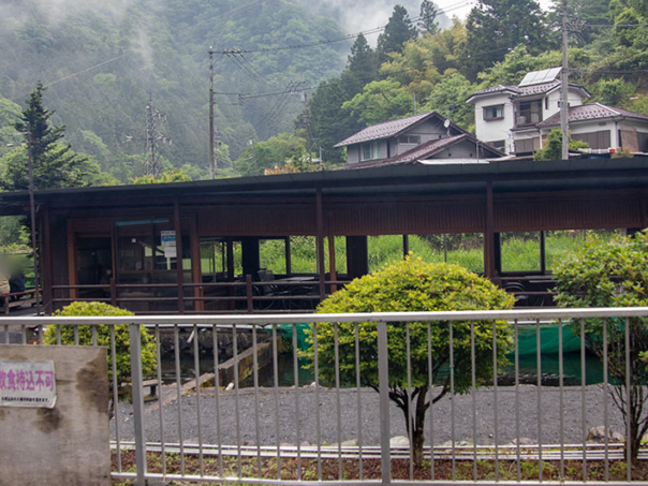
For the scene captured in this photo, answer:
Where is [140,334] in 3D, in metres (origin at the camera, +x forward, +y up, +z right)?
(3.97, -0.57, -1.15)

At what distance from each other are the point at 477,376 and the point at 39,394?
2776 millimetres

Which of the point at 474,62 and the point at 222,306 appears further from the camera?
the point at 474,62

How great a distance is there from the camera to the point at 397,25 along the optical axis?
205 ft

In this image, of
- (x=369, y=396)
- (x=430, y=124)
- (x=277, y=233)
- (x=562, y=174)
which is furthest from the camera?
(x=430, y=124)

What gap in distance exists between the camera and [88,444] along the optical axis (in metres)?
3.95

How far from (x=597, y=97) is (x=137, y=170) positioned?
4107 centimetres

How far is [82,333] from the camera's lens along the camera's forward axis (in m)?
5.35

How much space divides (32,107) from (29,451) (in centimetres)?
2868

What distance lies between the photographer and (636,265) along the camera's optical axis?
159 inches

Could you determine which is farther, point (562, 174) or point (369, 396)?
point (562, 174)

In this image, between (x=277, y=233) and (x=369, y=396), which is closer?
(x=369, y=396)

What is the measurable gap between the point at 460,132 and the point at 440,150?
222 inches

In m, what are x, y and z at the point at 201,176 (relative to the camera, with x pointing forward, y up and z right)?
(65.04, 6.89, -12.62)

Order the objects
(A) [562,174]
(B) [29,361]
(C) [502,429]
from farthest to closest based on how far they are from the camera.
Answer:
(A) [562,174], (C) [502,429], (B) [29,361]

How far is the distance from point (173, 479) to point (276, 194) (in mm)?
10048

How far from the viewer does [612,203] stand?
12.9 meters

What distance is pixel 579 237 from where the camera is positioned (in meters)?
30.7

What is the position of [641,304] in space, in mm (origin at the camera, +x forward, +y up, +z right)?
(3905, -379, 1979)

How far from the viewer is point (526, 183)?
41.5 ft

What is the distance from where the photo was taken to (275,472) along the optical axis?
4.38 meters

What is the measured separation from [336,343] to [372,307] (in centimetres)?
58

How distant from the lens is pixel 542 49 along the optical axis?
172 ft
